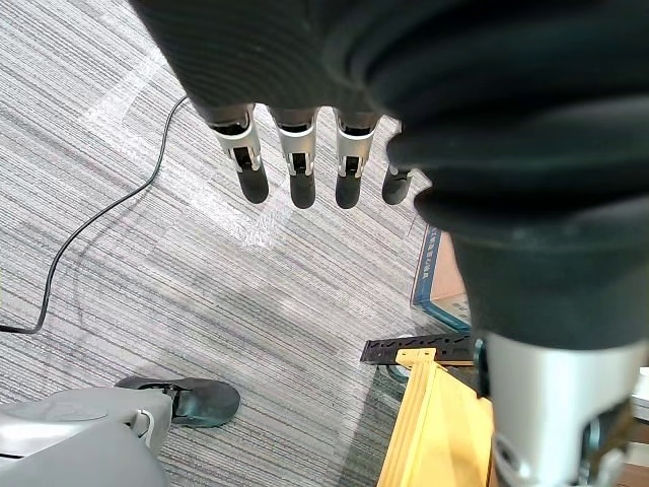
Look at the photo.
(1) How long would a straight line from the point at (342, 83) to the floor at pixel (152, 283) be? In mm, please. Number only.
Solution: 549
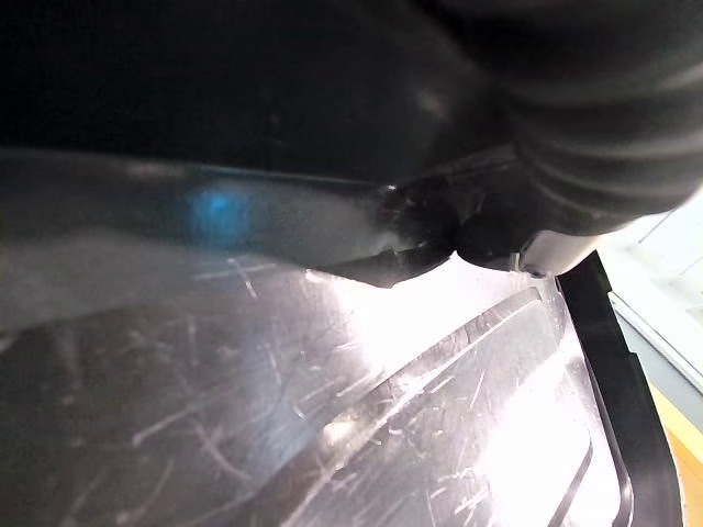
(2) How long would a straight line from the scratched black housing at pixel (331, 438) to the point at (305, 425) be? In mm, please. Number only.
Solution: 6
